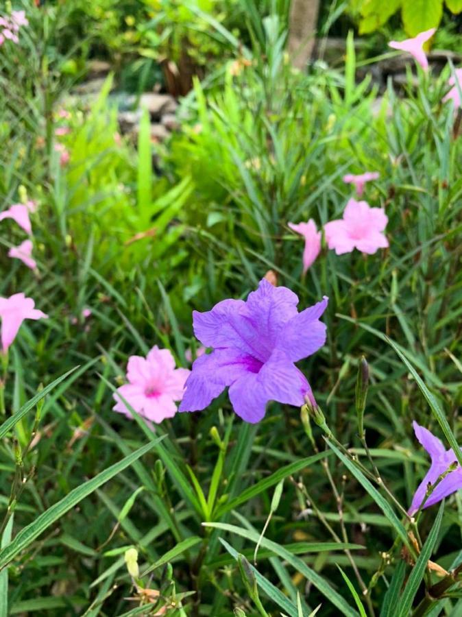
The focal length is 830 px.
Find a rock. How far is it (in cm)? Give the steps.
Position in the image: (157, 104)
Opposite edges: (140, 101), (176, 107)
Apparent size = √((176 − 140)² + (107 − 101)²) = 36 px
Physical size ≈ 8.9 cm
Distance = focal length × physical size / apparent size = 830 × 8.9 / 36 = 205.2 cm
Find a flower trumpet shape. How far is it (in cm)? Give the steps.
Position in the image: (255, 352)
Opposite edges: (181, 410), (326, 298)
Apparent size = √((326 − 181)² + (410 − 298)²) = 183 px
Physical size ≈ 5.7 cm
Distance = focal length × physical size / apparent size = 830 × 5.7 / 183 = 25.9 cm
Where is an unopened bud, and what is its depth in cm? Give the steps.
Position in the image: (361, 393)
Opposite edges: (360, 438), (363, 356)
Apparent size = √((363 − 360)² + (438 − 356)²) = 82 px
Physical size ≈ 2.5 cm
Distance = focal length × physical size / apparent size = 830 × 2.5 / 82 = 25.3 cm
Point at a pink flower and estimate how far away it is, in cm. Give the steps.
Position in the image: (152, 386)
Opposite edges: (130, 417), (172, 356)
Apparent size = √((172 − 130)² + (417 − 356)²) = 74 px
Physical size ≈ 3.2 cm
Distance = focal length × physical size / apparent size = 830 × 3.2 / 74 = 35.9 cm
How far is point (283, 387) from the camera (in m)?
0.243
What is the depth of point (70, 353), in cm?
46.9
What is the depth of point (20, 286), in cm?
53.1
